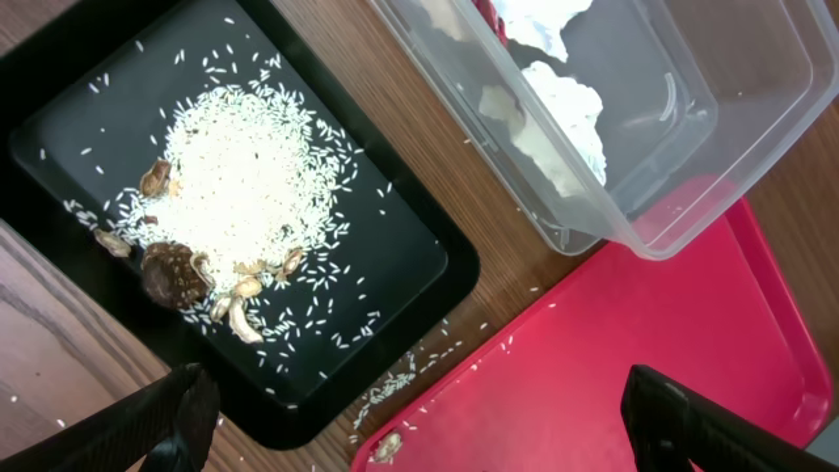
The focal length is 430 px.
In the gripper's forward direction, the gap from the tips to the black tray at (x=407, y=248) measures 20.8 cm.
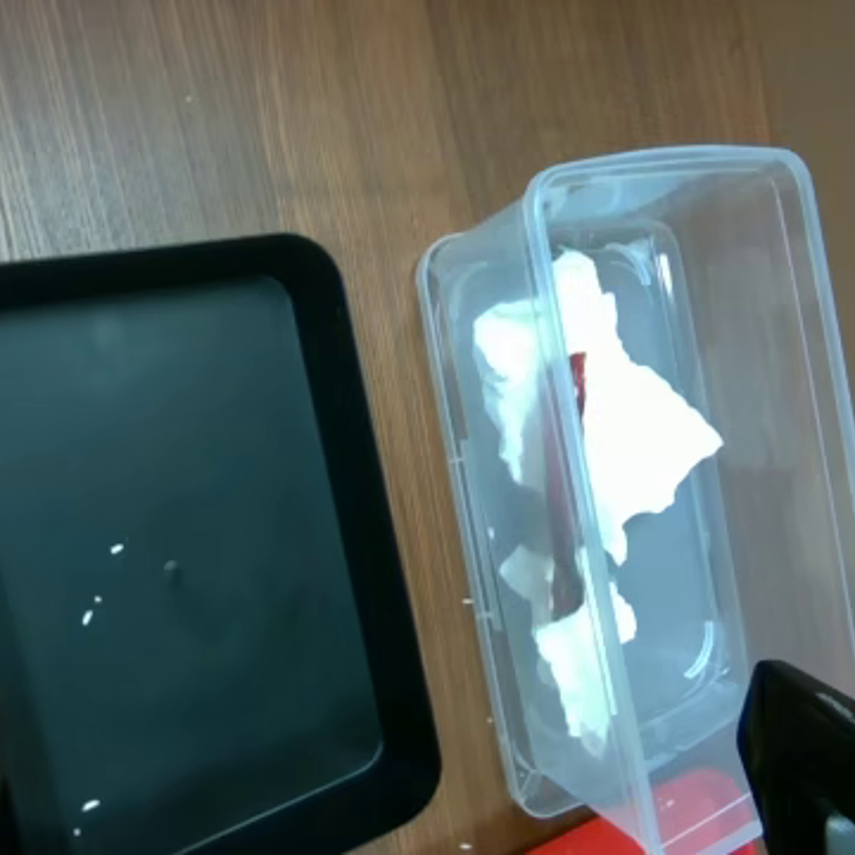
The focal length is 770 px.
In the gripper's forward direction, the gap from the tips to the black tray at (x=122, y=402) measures 23.9 cm.
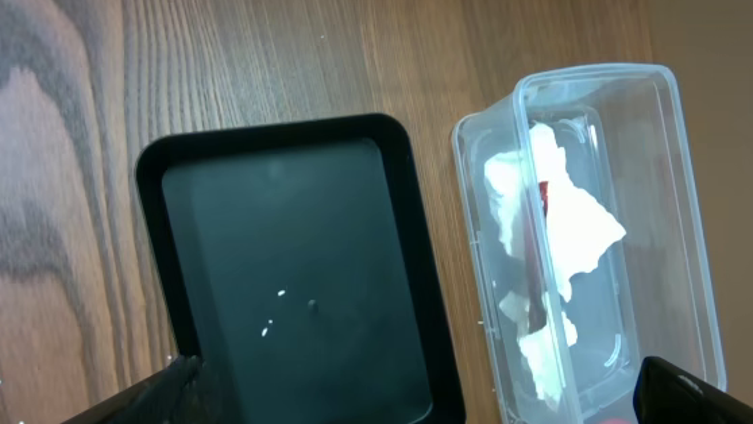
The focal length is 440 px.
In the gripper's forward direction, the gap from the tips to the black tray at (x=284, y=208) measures 24.0 cm.
